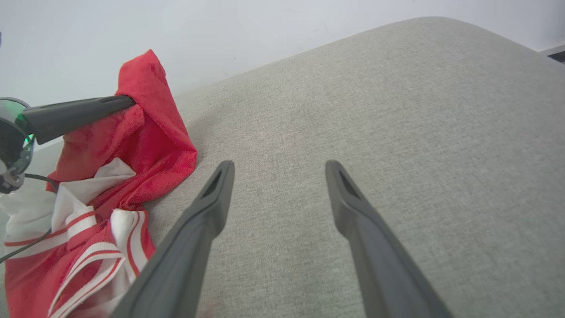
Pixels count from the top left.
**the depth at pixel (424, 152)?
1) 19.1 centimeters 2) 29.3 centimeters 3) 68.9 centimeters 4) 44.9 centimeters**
1

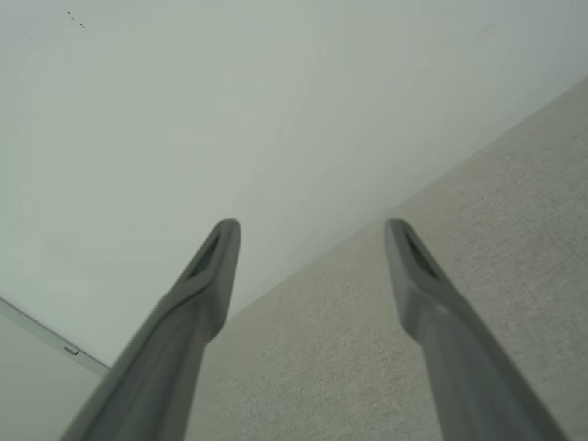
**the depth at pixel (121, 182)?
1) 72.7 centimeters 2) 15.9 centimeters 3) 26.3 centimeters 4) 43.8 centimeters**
1

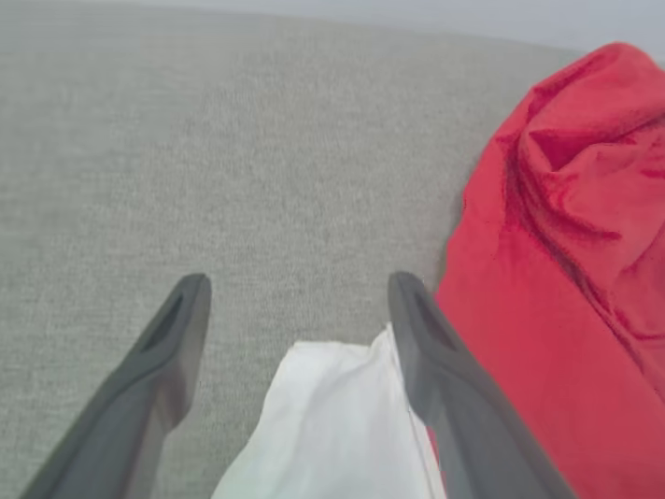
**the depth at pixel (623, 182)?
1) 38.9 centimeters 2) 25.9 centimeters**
2

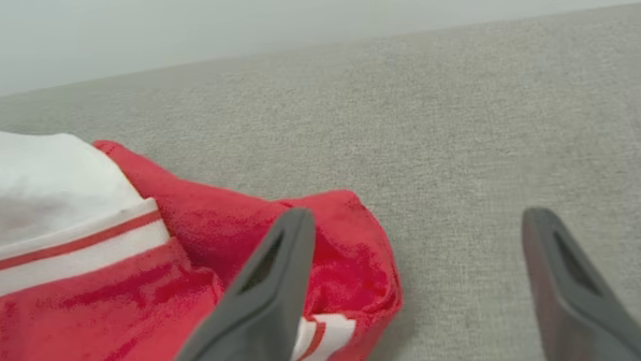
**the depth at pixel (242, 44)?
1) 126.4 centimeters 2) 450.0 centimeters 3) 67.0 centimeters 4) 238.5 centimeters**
3

